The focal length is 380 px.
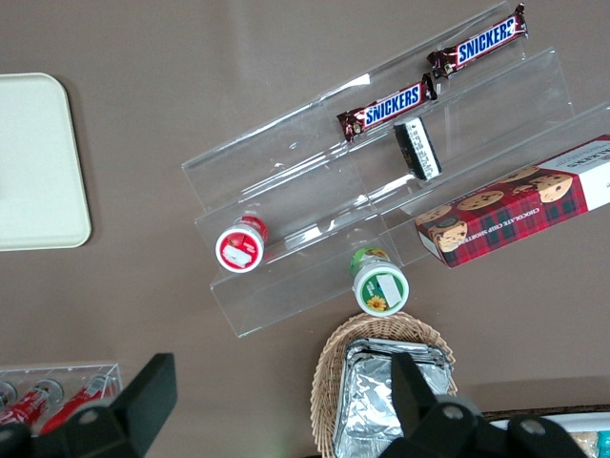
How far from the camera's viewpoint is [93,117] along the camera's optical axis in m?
0.547

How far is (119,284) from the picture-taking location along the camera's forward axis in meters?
0.610

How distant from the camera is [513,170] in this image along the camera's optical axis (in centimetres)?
55.7

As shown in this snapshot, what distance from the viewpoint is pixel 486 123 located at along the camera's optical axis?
21.67 inches

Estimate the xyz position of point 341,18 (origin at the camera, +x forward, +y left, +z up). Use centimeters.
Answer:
(51.9, -4.2, 28.4)

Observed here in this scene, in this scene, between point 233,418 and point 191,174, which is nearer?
point 191,174

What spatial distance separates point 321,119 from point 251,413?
0.506 metres

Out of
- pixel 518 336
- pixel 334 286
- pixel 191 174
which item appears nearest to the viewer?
pixel 334 286

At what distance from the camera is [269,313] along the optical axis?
50.6 cm

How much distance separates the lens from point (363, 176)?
57.0 cm

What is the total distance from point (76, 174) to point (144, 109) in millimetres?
142

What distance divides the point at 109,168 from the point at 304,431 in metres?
0.539

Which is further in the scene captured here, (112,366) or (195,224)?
(112,366)

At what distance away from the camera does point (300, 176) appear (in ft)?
1.830

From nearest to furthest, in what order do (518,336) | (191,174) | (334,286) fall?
1. (334,286)
2. (191,174)
3. (518,336)

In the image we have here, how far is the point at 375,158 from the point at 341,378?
34.0 cm

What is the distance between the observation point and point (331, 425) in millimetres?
619

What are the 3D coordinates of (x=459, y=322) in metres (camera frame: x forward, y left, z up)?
(0.626, -0.246, -0.160)

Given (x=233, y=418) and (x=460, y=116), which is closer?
(x=460, y=116)

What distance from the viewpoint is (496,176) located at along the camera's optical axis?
564mm

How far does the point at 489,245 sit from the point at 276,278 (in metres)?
0.289

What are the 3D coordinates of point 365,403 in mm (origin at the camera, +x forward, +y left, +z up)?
(566, -81, -264)

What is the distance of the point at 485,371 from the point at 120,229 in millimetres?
642
